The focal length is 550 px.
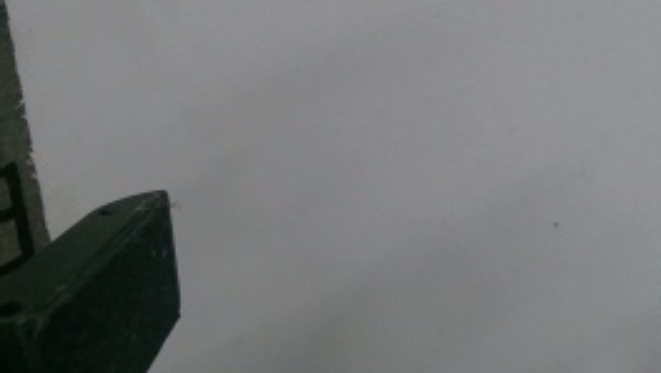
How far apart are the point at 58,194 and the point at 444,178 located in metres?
0.11

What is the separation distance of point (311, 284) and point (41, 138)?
10.2cm

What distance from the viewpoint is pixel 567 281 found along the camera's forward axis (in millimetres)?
132

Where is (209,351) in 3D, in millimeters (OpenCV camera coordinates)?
(-31, 42, 140)

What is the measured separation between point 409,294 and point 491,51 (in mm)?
80

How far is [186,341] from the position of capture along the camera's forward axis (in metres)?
0.14

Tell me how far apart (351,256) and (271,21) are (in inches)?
3.43

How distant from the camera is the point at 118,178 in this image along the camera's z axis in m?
0.17

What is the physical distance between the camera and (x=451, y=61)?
165mm

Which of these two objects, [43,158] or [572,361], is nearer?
[572,361]

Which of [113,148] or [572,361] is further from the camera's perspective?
[113,148]

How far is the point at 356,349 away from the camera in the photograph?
13.4 cm

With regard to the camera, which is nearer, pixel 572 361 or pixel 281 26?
pixel 572 361

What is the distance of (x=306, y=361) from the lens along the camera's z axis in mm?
135

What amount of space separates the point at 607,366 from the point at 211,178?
0.12 meters

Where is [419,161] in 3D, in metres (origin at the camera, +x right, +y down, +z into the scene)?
(0.025, -0.007, 0.153)

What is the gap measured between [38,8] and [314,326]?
15.6cm

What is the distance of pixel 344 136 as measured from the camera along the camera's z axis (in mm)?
160

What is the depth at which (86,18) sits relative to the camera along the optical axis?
19.7 centimetres

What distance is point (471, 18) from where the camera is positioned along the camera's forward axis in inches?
6.73

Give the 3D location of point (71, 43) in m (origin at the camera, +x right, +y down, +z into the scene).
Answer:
(-0.090, -0.050, 0.193)
